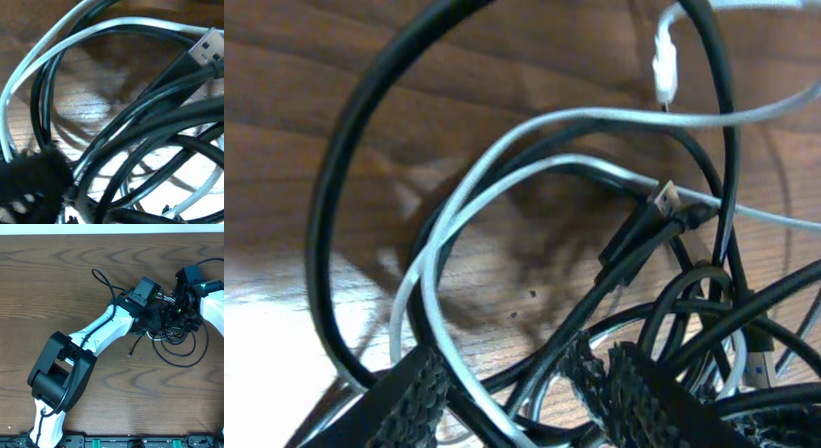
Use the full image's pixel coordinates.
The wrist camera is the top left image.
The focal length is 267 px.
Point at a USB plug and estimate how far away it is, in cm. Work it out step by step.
Location: (211, 47)
Opposite edges: (200, 39), (220, 59)
Span in the image = √((220 − 200)² + (59 − 39)²) = 28 px
Actual span ≈ 1.1 cm
Distance = focal length × actual span / span in the image = 267 × 1.1 / 28 = 10.5 cm
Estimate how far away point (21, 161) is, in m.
0.08
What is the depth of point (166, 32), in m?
0.11
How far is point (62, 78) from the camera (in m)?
0.14
